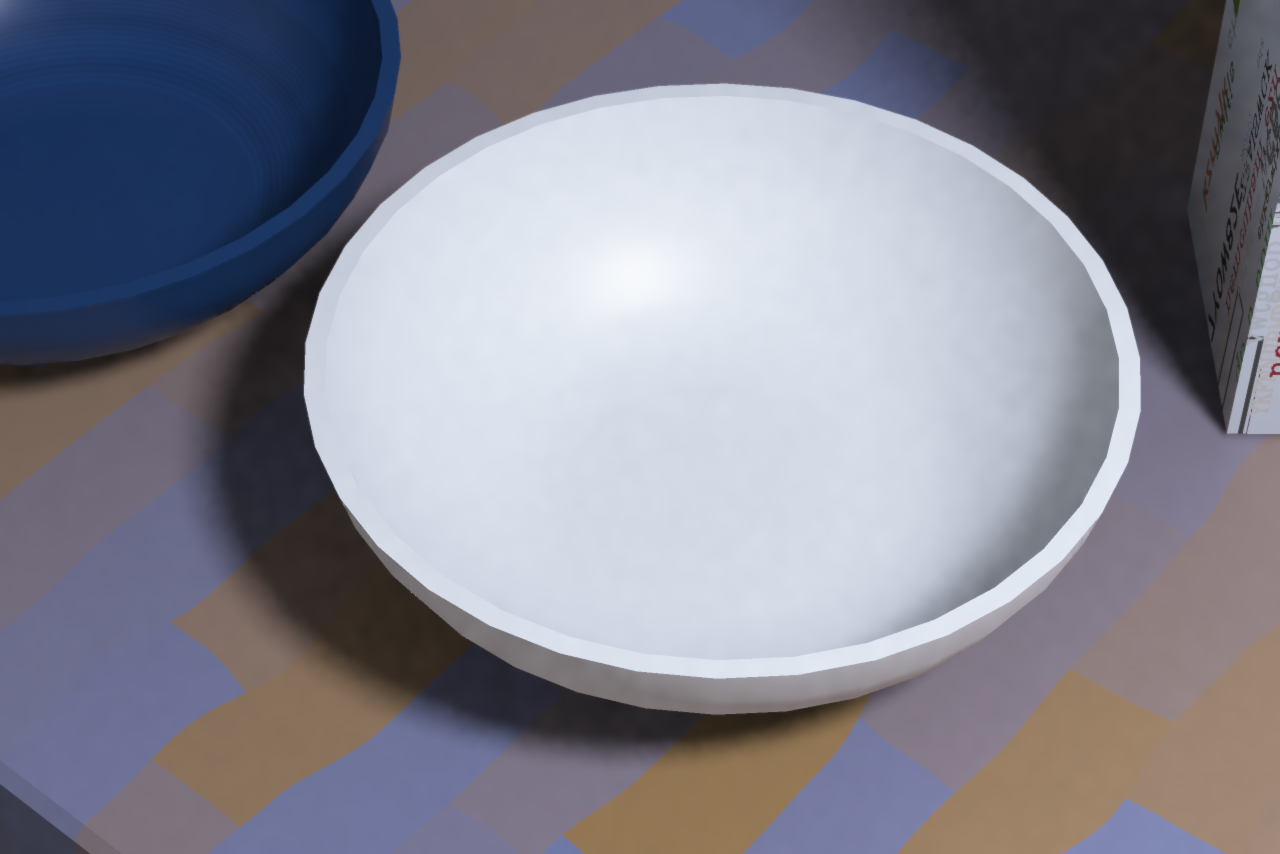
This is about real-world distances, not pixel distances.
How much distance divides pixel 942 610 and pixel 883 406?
0.155 ft

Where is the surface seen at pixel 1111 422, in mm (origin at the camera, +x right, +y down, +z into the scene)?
(66, -1, 393)

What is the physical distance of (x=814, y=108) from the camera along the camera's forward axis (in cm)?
43.7

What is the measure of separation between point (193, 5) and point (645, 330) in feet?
0.356

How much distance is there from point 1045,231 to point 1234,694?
0.243 feet

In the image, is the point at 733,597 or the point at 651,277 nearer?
the point at 733,597

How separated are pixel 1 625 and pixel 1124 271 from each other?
0.189m

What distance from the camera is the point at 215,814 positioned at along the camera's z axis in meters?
0.387

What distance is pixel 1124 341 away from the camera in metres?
0.400

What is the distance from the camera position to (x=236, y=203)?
468mm

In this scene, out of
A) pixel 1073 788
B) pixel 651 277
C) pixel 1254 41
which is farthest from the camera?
pixel 651 277

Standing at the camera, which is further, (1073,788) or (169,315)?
(169,315)

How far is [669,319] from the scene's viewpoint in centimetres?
44.4

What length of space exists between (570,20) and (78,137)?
3.60 inches

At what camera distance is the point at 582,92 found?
49.4 cm

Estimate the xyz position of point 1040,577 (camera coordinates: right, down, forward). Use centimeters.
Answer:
(5.3, 2.0, 37.0)

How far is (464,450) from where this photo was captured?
1.388 feet

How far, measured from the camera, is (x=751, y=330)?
0.444m

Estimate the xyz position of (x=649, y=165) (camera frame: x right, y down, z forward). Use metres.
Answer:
(0.002, -0.041, 0.443)

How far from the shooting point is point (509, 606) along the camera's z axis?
1.316 feet

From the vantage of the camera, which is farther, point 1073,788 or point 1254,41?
point 1254,41

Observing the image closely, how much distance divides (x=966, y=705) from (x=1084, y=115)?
0.438 feet

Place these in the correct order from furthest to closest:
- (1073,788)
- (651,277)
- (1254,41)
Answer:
1. (651,277)
2. (1254,41)
3. (1073,788)
